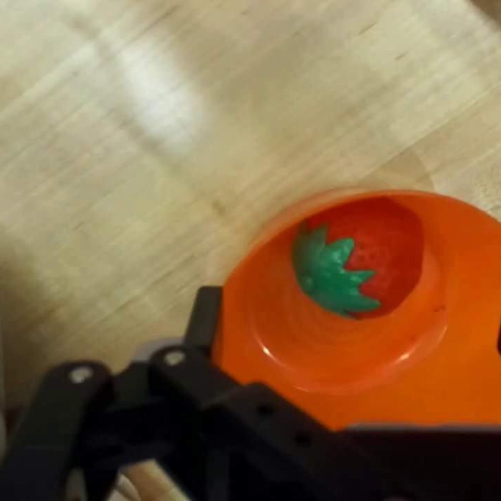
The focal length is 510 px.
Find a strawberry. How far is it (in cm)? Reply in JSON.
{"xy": [358, 249], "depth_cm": 20.3}
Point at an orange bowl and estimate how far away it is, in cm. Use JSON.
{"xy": [407, 366], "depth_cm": 22.0}
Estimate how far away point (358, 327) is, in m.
0.22
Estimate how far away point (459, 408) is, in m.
0.21
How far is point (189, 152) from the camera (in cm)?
18.9
